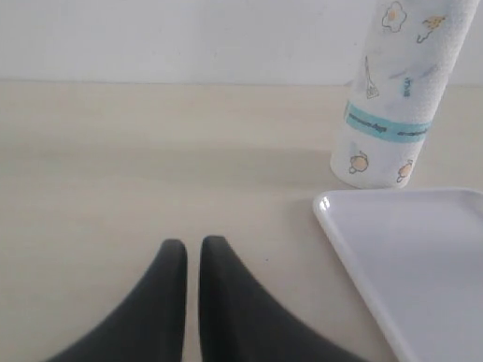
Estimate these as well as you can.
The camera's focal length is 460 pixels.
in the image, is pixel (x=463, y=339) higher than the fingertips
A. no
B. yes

A

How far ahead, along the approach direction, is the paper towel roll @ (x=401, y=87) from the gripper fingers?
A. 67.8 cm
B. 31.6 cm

B

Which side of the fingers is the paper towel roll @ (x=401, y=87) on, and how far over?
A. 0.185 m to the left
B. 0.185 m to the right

B

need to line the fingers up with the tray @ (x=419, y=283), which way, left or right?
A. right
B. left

A

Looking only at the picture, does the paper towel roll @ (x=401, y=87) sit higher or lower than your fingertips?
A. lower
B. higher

B

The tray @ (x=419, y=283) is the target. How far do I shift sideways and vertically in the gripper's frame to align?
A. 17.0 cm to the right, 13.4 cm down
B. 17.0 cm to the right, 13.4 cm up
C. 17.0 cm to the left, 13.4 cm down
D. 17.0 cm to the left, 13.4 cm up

A

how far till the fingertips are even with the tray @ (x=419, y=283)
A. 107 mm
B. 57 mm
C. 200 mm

C

